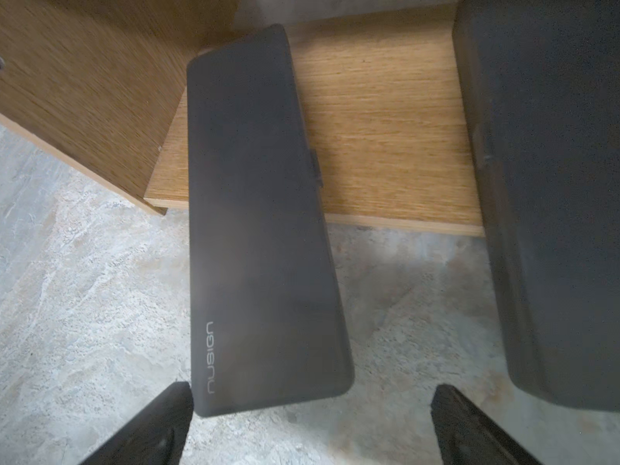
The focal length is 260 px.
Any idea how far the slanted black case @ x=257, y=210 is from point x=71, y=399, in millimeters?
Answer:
approx. 188 millimeters
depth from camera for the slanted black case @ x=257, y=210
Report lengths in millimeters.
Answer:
approx. 133 millimeters
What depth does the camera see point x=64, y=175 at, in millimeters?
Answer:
approx. 264 millimeters
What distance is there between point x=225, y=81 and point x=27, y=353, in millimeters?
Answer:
approx. 245 millimeters
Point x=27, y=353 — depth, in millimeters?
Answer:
approx. 202 millimeters
